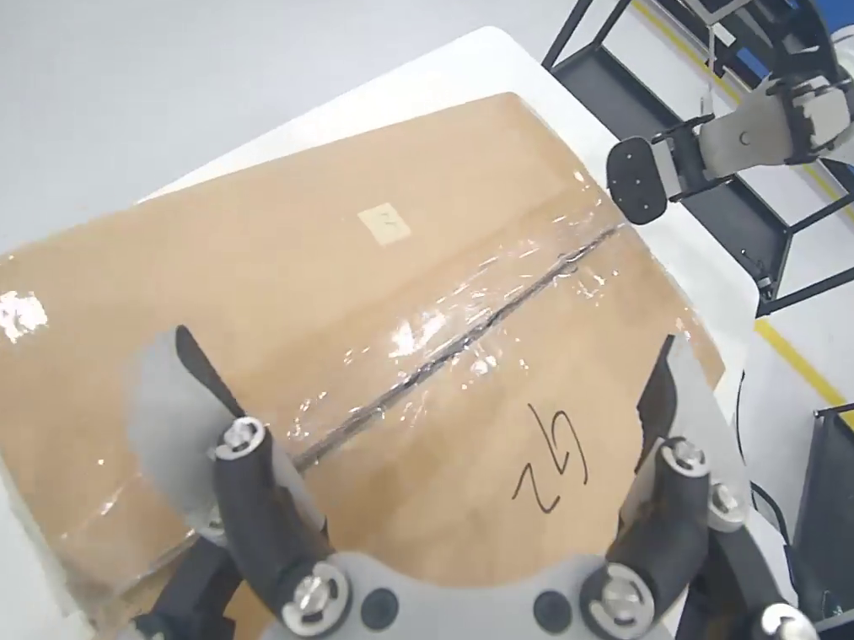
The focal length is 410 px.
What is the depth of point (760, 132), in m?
0.236
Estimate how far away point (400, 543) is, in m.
0.142
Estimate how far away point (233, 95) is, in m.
1.075
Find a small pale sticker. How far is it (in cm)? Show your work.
Location: (381, 220)
Edges: (373, 207), (397, 241)
Apparent span = √((397 - 373)² + (241 - 207)²) = 42 px
Real span ≈ 2.0 cm
Distance = focal length · real span / apparent span = 410 · 2.0 / 42 = 19.5 cm
